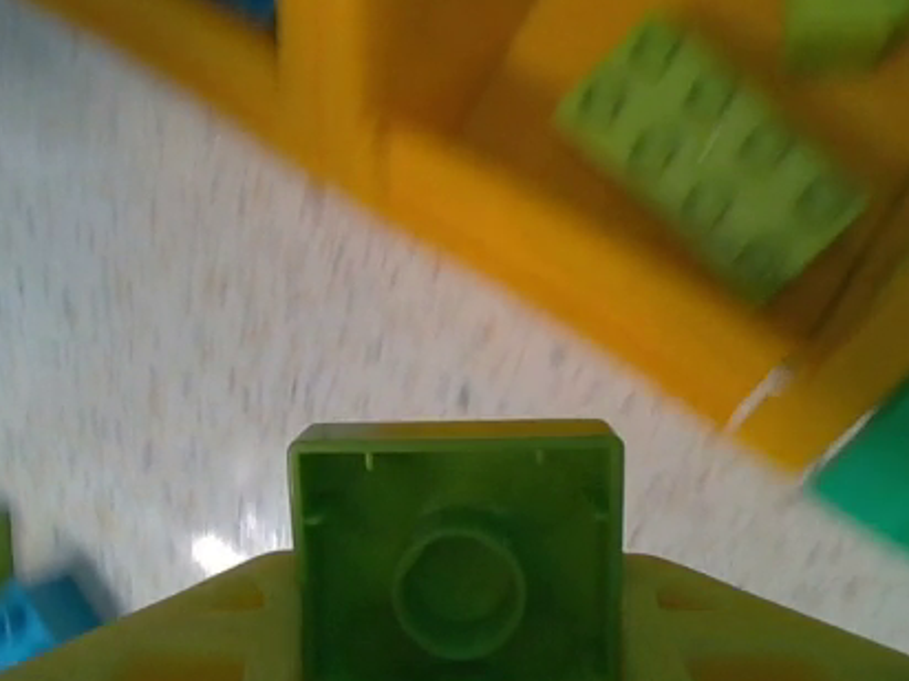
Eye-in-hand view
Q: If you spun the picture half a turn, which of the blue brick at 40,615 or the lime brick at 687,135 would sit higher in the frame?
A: the blue brick
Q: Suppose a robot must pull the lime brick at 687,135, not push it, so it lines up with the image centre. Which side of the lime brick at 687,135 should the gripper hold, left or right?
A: left
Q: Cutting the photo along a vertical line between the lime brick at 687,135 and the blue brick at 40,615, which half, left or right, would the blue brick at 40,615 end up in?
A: left
